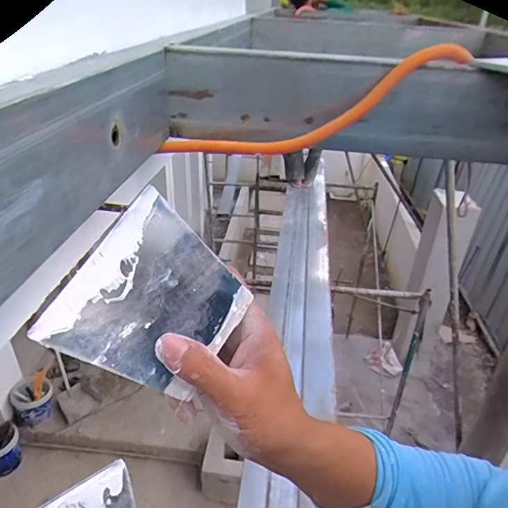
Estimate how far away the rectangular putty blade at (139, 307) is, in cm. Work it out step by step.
Edges: (155, 188), (31, 340)
True size ≈ 12.0 cm
Size in pixels = sqrt((155 - 31)^2 + (340 - 188)^2) = 196 px
Focal length ≈ 430 px
Distance = focal length * true size / size in pixels = 430 * 12.0 / 196 = 26.3 cm
